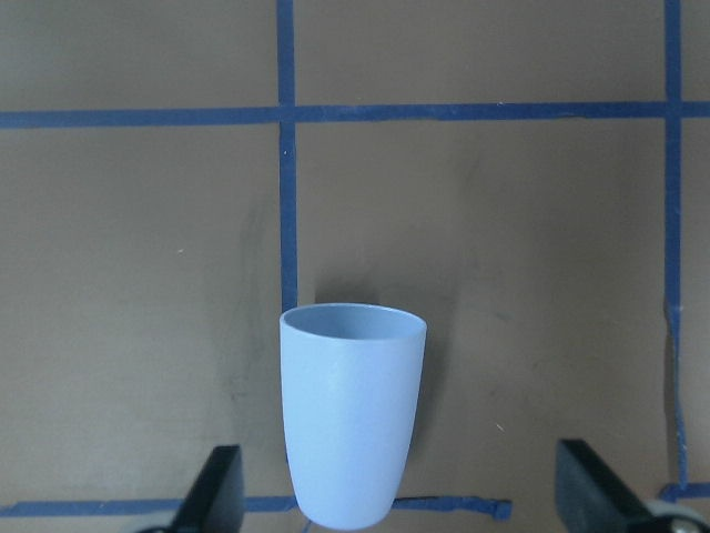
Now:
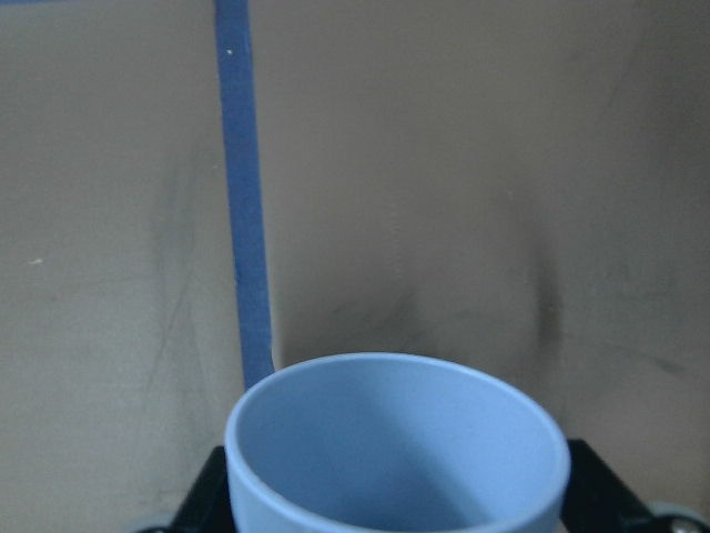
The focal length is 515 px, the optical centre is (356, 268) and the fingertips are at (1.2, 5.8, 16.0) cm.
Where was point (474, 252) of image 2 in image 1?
[401, 253]
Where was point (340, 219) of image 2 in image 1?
[335, 235]
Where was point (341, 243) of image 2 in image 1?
[335, 247]
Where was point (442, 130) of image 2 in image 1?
[386, 193]
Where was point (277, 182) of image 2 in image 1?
[305, 215]
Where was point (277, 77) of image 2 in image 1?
[307, 165]
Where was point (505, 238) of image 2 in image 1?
[416, 246]
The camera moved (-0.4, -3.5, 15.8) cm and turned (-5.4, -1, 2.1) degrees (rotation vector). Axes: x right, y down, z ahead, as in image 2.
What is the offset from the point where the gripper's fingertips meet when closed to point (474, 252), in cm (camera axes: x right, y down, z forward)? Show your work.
Match in image 1: (401, 253)
Lens distortion: small
Corrected for the turn = (401, 253) rotated by (5.4, 1, -2.1) degrees = (409, 202)
Disparity in x = 409 - 474 = -65 px
Pixels from centre = 409 - 356 = 53 px
Depth = (focal length * move right - pixels from centre * move ahead) / disparity = (515 * (-0.4) - 53 * 15.8) / (-65) = (-206 - 837.4) / (-65) = -1043.4 / (-65) = 16.1 cm
Right of the camera = (x - centre x) * depth / focal length = (474 - 356) * 16.1 / 515 = 3.7 cm
Down from the camera = (y - centre y) * depth / focal length = (252 - 268) * 16.1 / 515 = -0.5 cm
Offset = (right, down, depth) - fingertips = (3.7, -0.5, 16.1) - (1.2, 5.8, 16.0) = (2.5, -6.3, 0.1) cm
Between the fingers? no
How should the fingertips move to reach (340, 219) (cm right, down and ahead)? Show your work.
Match in image 1: (335, 235)
Lens distortion: small
Corrected for the turn = (335, 235) rotated by (5.4, 1, -2.1) degrees = (342, 187)
Disparity in y = 187 - 219 = -32 px
Pixels from centre = 187 - 268 = -81 px
Depth = (focal length * move down - pixels from centre * move ahead) / disparity = (515 * (-3.5) - (-81) * 15.8) / (-32) = (-1802.5 - (-1279.8)) / (-32) = -522.7 / (-32) = 16.3 cm
Right of the camera = (x - centre x) * depth / focal length = (340 - 356) * 16.3 / 515 = -0.5 cm
Down from the camera = (y - centre y) * depth / focal length = (219 - 268) * 16.3 / 515 = -1.6 cm
Offset = (right, down, depth) - fingertips = (-0.5, -1.6, 16.3) - (1.2, 5.8, 16.0) = (-1.7, -7.4, 0.3) cm
Between the fingers? no
